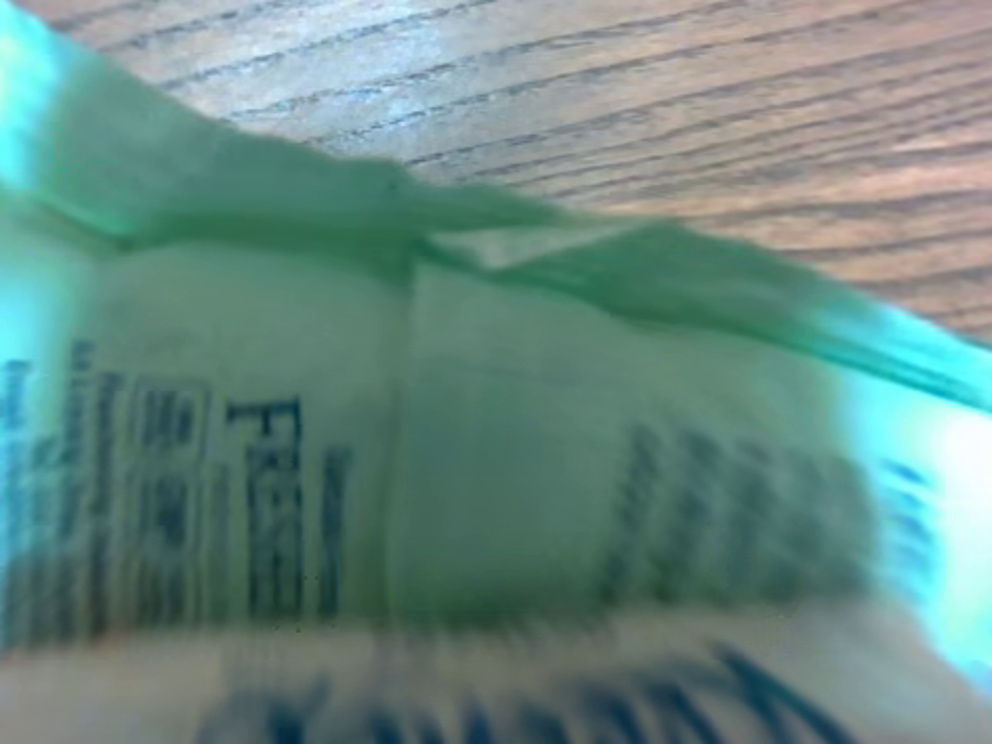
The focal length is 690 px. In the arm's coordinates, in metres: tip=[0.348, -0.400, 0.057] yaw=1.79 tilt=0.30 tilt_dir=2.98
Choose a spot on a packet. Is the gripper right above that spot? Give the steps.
Packet: pixel (362, 396)
Going straight down, the gripper lands at: (377, 477)
Error right in the image ≈ -0.003 m
Error up in the image ≈ 0.018 m
Image right, in the arm's axes = (cos(yaw), sin(yaw)) = (cos(1.79), sin(1.79)) = (-0.217, 0.976)
Image up, in the arm's axes = (-sin(yaw), cos(yaw)) = (-0.976, -0.217)
Move = error right × image right + error up × image up = -0.003 × (-0.217, 0.976) + 0.018 × (-0.976, -0.217) = (-0.017, -0.007) m
Goal = tip + move = (0.348, -0.400) + (-0.017, -0.007) = (0.331, -0.407) m
Distance to move = √((-0.017)² + (-0.007)²) = 0.018 m
Lined up (within 0.02 m)? 0.018 < 0.02, so yes
